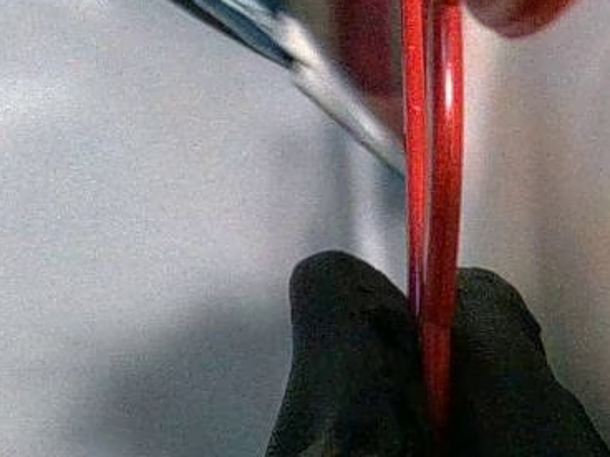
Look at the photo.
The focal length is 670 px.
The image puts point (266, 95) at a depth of 0.169 m.
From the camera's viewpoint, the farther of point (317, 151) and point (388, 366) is point (317, 151).
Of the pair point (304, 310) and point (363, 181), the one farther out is point (363, 181).
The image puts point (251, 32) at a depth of 0.176 m.
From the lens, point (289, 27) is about 0.176 m away.
